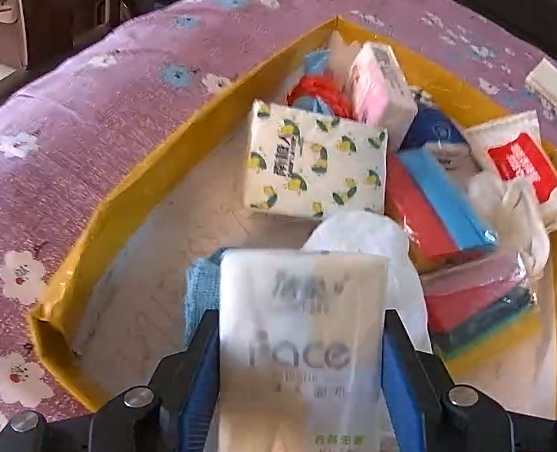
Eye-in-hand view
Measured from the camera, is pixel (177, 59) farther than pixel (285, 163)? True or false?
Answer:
True.
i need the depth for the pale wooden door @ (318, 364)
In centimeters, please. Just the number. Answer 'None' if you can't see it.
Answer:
None
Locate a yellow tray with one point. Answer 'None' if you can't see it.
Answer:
(148, 183)
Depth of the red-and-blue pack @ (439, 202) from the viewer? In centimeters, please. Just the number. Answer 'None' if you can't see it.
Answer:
20.3
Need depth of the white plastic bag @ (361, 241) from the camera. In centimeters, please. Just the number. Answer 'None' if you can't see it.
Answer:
16.6
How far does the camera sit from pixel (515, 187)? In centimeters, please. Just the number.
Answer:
21.7
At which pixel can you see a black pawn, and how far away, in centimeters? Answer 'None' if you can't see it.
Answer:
None
